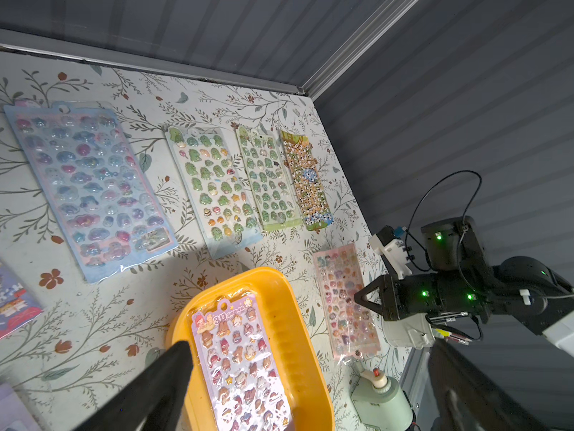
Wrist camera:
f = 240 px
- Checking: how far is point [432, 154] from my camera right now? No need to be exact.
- 55 cm
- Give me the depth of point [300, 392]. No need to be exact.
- 35 cm
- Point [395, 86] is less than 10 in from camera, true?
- no
